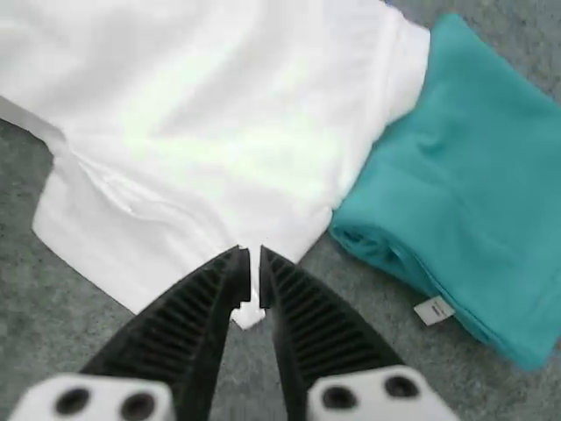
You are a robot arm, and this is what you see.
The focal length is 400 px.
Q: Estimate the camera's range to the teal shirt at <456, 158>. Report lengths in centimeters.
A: 23.2 centimeters
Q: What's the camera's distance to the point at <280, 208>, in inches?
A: 8.9 inches
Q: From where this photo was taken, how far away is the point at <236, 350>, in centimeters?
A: 22.5 centimeters
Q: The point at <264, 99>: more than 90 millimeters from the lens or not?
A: Yep
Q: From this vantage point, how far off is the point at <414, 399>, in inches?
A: 2.9 inches
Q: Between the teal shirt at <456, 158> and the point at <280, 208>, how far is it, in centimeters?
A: 10.6 centimeters
